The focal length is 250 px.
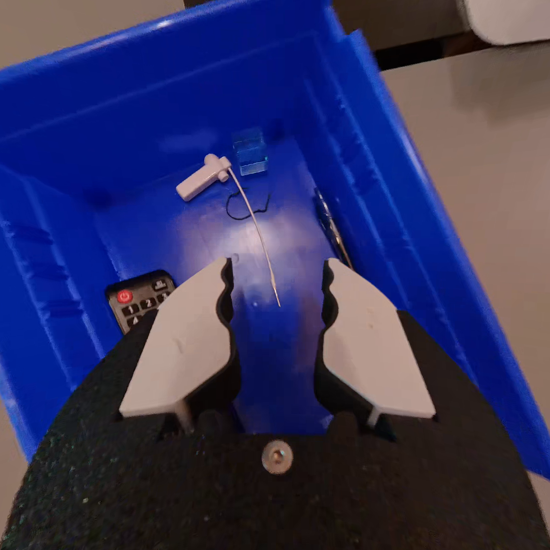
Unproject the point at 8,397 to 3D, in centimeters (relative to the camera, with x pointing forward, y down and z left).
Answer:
(10.6, 5.1, 11.0)

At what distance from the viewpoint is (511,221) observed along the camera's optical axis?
23.8 centimetres

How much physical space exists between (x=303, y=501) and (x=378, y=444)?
18 millimetres

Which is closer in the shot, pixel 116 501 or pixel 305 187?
pixel 116 501

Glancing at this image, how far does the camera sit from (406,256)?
0.154 meters

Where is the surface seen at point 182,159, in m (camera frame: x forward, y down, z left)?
(0.206, -0.092, 0.073)

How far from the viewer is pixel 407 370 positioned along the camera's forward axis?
69mm

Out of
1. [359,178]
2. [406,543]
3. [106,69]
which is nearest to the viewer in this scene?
[406,543]

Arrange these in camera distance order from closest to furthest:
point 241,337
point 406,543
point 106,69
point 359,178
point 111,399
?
1. point 406,543
2. point 111,399
3. point 106,69
4. point 359,178
5. point 241,337

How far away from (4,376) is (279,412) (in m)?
0.170

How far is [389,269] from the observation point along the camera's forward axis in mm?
173

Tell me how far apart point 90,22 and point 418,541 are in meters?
0.368

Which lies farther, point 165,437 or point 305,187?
point 305,187

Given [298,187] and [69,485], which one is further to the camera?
[298,187]

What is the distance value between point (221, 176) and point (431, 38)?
0.245 m

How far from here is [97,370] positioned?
70mm

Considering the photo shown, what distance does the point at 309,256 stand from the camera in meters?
0.220

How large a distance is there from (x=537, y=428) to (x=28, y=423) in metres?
0.230

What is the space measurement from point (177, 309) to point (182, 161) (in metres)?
0.162

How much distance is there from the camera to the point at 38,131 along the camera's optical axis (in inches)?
5.67

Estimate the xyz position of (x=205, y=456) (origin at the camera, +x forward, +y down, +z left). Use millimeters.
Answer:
(48, 35, 13)

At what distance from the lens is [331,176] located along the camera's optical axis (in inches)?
7.66

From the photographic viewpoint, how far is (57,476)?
0.049 meters
